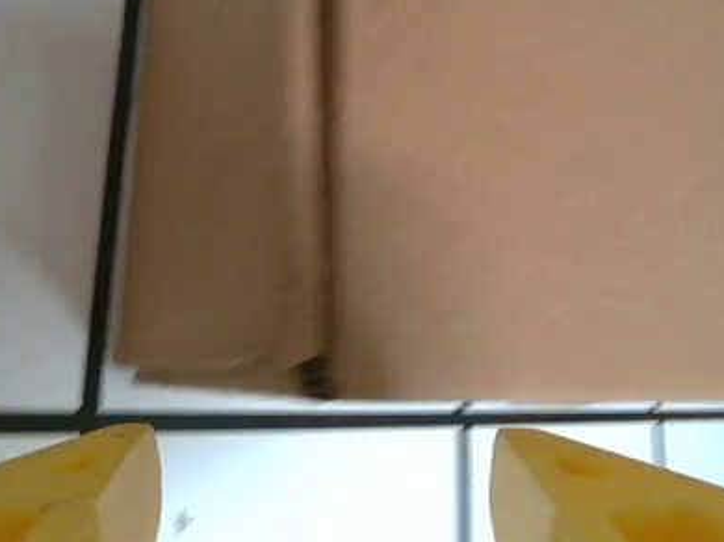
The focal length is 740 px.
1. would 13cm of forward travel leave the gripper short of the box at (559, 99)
no
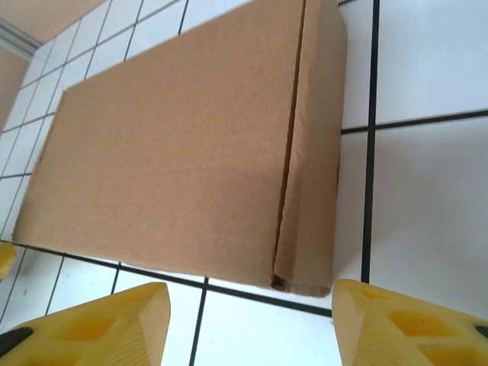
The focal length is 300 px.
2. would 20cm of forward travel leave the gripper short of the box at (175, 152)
no
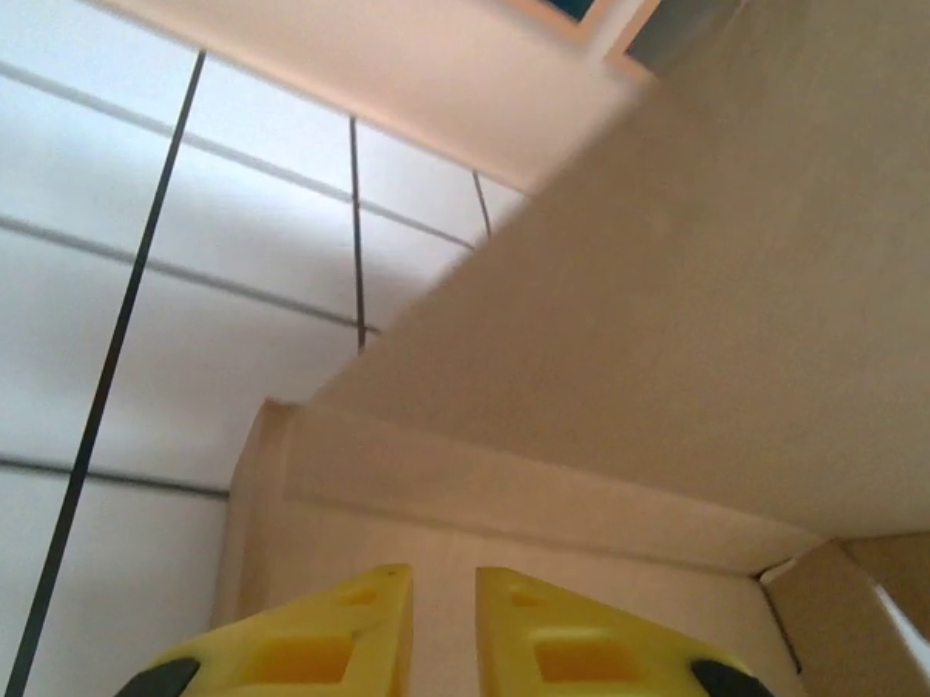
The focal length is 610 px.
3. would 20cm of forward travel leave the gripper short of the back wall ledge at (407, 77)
yes
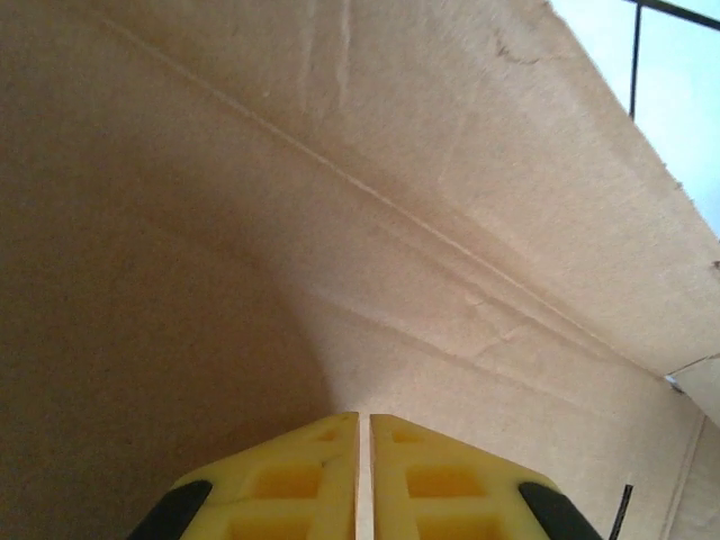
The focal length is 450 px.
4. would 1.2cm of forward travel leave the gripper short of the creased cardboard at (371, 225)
yes
